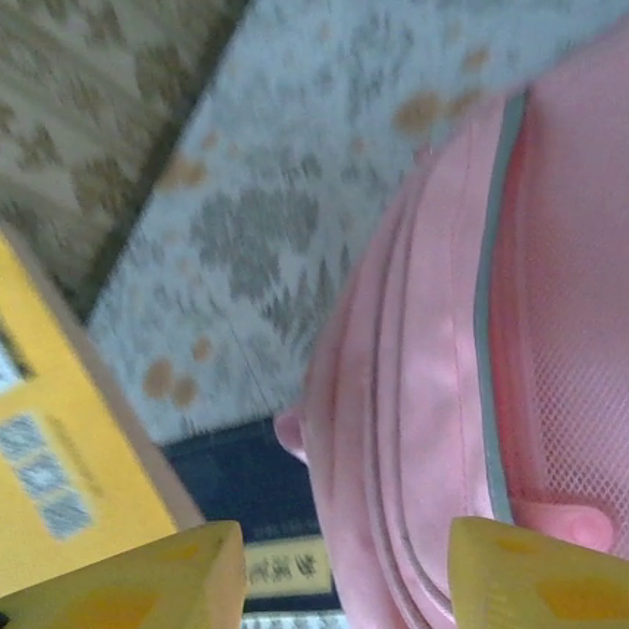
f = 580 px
> When the grey reflective strip at pixel (513, 113) is dragged toward the photo's centre, which side of it leads, right or left?
left
> If the gripper swept sideways toward the grey reflective strip at pixel (513, 113), which of its sides, left or right, would the gripper reach last, as seen from the camera?
right
